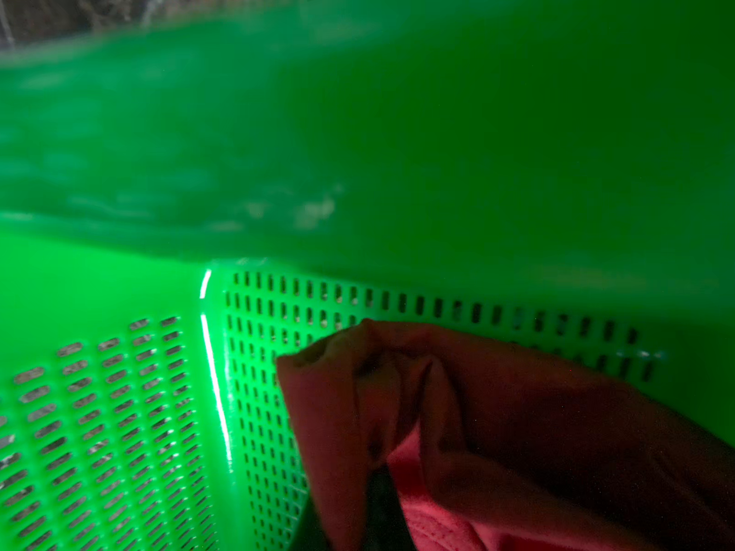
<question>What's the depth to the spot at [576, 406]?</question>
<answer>About 0.109 metres.</answer>
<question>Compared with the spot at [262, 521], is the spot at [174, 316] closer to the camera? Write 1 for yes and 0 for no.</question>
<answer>1</answer>
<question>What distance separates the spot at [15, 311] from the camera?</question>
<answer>About 0.094 metres.</answer>
